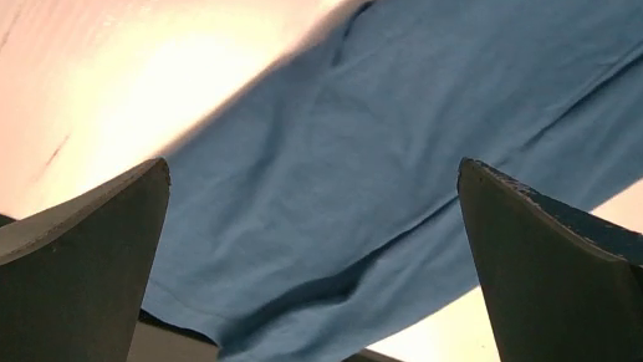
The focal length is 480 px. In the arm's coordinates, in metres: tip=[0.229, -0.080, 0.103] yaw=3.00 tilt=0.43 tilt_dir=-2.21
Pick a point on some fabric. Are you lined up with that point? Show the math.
Fabric: at (542, 50)
Spot straight below the gripper: (266, 58)
Gap right in the image: about 0.146 m
Gap up in the image: about -0.005 m
Image right, in the arm's axes = (cos(yaw), sin(yaw)) = (cos(3.00), sin(3.00)) = (-0.990, 0.141)
Image up, in the arm's axes = (-sin(yaw), cos(yaw)) = (-0.141, -0.990)
Move = gap right * image right + gap up * image up = 0.146 * (-0.990, 0.141) + (-0.005) * (-0.141, -0.990) = (-0.144, 0.026) m
New position = tip + move = (0.229, -0.080) + (-0.144, 0.026) = (0.085, -0.054) m
Distance to move = sqrt((-0.144)^2 + 0.026^2) = 0.146 m
Lined up (within 0.02 m)? 0.146 >= 0.02, so no
